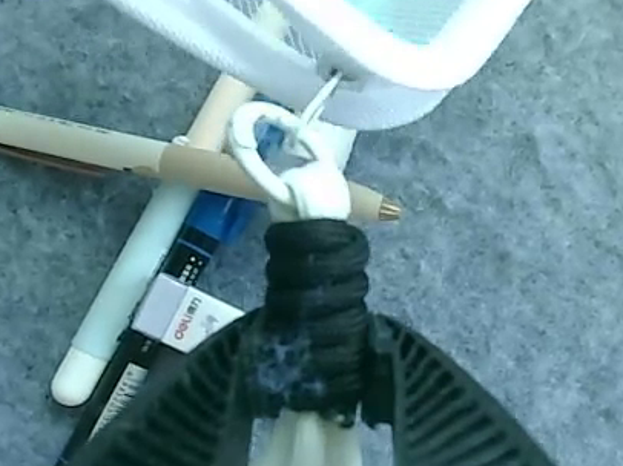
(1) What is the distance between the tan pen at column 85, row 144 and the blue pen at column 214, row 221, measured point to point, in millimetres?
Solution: About 43 millimeters.
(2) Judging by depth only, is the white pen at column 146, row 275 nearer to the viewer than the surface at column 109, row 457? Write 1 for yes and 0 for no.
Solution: 0
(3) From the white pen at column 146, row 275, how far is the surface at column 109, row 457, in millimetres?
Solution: About 113 millimeters.
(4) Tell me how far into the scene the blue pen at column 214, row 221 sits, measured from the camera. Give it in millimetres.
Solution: About 203 millimeters.
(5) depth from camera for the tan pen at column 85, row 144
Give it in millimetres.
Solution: About 204 millimeters.
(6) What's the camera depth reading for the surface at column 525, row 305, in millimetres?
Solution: About 208 millimeters.
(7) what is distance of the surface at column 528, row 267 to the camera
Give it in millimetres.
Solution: About 209 millimeters.
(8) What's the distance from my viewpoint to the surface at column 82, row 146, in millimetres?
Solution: About 205 millimeters.
